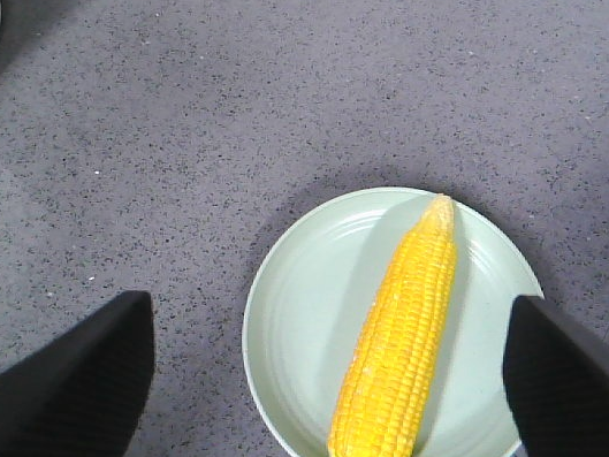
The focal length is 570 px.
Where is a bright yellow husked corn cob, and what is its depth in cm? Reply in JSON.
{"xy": [385, 389], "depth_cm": 33.0}
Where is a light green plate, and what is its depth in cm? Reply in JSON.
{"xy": [318, 279], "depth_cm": 40.2}
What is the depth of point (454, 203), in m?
0.398
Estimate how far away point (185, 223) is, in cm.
43.6
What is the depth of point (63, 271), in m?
0.427
